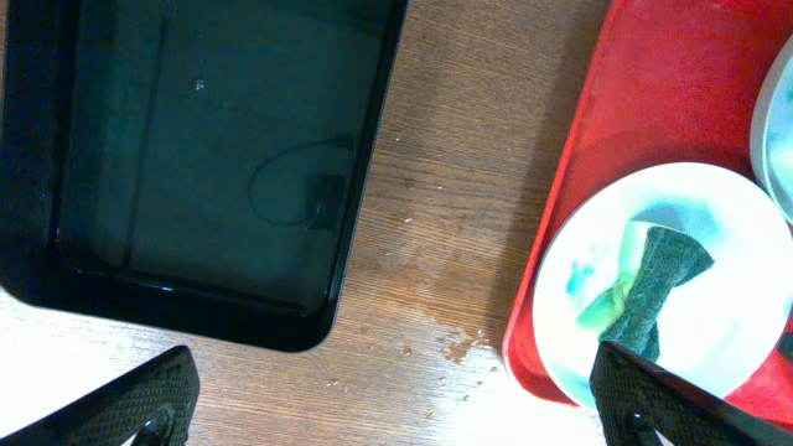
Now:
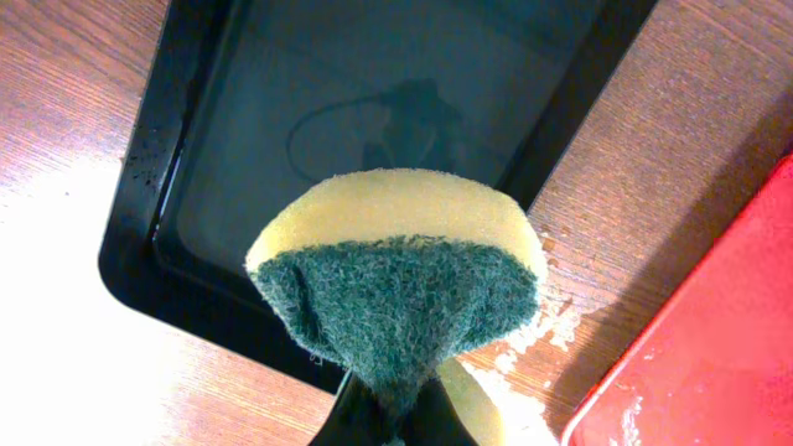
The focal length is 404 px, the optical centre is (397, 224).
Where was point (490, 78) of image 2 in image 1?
[330, 29]
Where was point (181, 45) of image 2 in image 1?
[36, 48]
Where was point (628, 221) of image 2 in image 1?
[491, 129]
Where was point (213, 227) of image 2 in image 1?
[115, 222]
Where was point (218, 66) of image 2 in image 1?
[85, 69]
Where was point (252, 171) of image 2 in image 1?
[140, 160]
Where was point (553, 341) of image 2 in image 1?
[461, 258]
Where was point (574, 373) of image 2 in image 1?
[491, 285]
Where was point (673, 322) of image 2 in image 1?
[561, 213]
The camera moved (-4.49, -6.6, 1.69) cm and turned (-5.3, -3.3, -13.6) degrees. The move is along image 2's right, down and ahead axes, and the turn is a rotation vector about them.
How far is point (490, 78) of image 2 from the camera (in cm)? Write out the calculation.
Same point in image 1: (330, 29)
Lens distortion: small
Corrected for the turn = (330, 29) rotated by (5.3, 3.3, 13.6) degrees = (405, -26)
Parallax in y = -26 - 78 = -104 px
Pixels from centre = -26 - 224 = -250 px
Depth = (focal length · move down - pixels from centre · move ahead) / parallax = (404 · (-6.6) - (-250) · 1.69) / (-104) = (-2666.4 - (-422.5)) / (-104) = -2243.9 / (-104) = 21.6 cm
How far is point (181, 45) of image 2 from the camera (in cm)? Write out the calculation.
Same point in image 1: (36, 48)
Lens distortion: small
Corrected for the turn = (36, 48) rotated by (5.3, 3.3, 13.6) degrees = (113, -68)
Parallax in y = -68 - 45 = -113 px
Pixels from centre = -68 - 224 = -292 px
Depth = (focal length · move down - pixels from centre · move ahead) / parallax = (404 · (-6.6) - (-292) · 1.69) / (-113) = (-2666.4 - (-493.48)) / (-113) = -2172.92 / (-113) = 19.2 cm
